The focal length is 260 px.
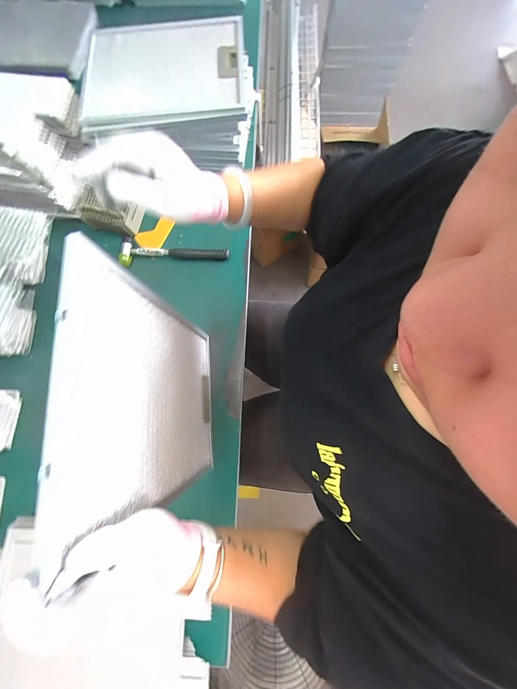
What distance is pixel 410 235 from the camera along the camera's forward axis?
0.747ft

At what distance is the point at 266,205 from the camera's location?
0.37 metres

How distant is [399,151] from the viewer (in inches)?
9.71

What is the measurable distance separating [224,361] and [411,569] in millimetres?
547

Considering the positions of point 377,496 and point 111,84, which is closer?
point 377,496

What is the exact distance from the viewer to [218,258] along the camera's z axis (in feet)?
1.90

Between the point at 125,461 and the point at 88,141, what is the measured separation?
2.167 ft

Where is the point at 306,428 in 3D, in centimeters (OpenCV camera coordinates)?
(5.6, 9.8, 30.2)

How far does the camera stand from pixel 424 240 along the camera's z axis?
0.717 ft

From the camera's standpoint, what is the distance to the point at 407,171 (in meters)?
0.23

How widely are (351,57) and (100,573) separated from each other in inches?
67.49

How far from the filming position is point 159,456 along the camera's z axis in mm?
316

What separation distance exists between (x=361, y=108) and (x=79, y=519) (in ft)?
6.05

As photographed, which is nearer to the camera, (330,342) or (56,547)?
(56,547)

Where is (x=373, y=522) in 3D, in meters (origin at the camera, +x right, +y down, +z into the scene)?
(0.100, 0.155, 0.226)

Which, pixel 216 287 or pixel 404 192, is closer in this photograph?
pixel 404 192

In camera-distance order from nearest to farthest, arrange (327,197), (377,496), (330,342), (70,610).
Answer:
1. (70,610)
2. (377,496)
3. (330,342)
4. (327,197)

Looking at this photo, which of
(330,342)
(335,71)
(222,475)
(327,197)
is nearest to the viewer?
(330,342)

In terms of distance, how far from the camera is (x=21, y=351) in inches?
21.24

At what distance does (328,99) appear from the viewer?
1310 millimetres

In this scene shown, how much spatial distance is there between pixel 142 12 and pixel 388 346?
1.25m

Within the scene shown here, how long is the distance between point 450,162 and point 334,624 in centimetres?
41.4

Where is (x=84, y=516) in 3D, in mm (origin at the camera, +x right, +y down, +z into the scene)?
(-136, 134, 203)
